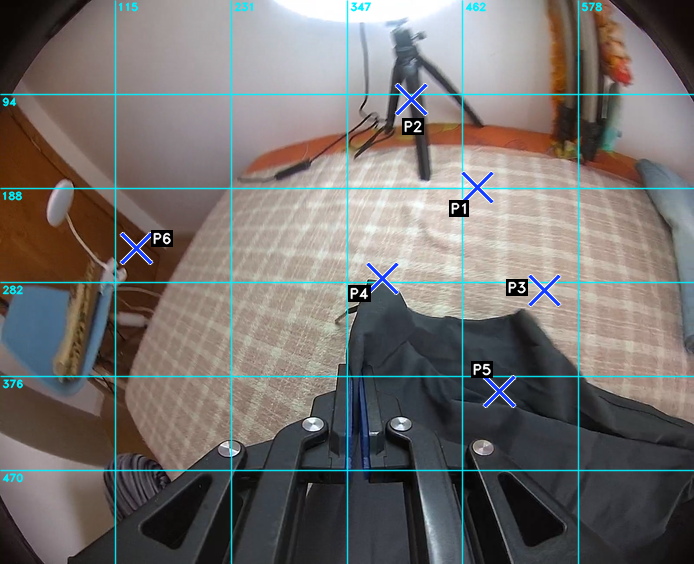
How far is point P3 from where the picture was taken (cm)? 18.6 centimeters
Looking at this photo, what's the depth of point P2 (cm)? 24.5 centimeters
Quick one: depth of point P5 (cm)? 15.8 centimeters
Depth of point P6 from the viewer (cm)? 113.5 centimeters
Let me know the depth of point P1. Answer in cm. 26.0 centimeters
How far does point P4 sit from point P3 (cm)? 15.3 centimeters
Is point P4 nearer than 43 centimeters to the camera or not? yes
